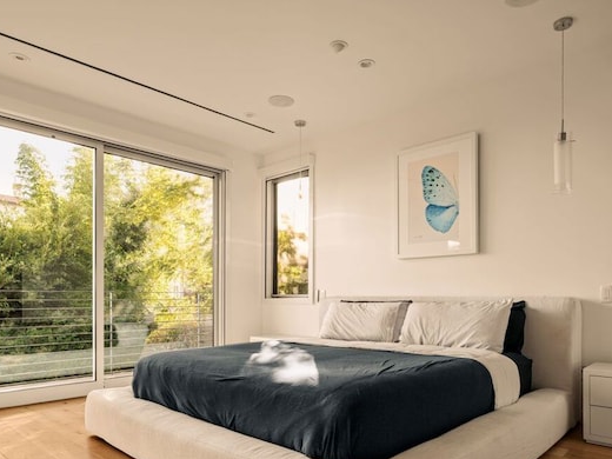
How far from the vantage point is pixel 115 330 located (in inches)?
178

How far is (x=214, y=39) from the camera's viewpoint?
3.21m

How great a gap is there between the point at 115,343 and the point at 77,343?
0.34 meters

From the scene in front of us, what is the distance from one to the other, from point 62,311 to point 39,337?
26cm

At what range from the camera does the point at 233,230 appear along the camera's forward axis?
213 inches

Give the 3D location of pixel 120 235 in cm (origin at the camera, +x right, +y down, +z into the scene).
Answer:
(-170, 6, 462)

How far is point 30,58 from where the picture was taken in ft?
11.5

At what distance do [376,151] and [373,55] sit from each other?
1312 millimetres

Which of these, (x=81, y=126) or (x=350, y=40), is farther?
(x=81, y=126)

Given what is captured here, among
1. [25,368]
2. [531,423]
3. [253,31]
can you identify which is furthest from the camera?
[25,368]

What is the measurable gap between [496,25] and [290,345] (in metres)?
2.49

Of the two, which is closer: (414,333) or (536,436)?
(536,436)

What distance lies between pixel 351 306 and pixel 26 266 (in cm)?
264

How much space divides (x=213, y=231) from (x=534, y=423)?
3719 mm

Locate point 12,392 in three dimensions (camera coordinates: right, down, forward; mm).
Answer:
(-2253, 1254, 3889)

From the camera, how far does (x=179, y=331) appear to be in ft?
16.3

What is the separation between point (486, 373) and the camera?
8.52ft

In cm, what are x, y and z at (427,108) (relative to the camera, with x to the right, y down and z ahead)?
(105, -104, 421)

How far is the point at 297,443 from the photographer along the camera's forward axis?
1996 mm

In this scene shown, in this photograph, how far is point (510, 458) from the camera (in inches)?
87.3

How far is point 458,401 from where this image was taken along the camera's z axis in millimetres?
2306

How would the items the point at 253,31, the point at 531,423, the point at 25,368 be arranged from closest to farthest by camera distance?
1. the point at 531,423
2. the point at 253,31
3. the point at 25,368

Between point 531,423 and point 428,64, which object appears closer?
point 531,423
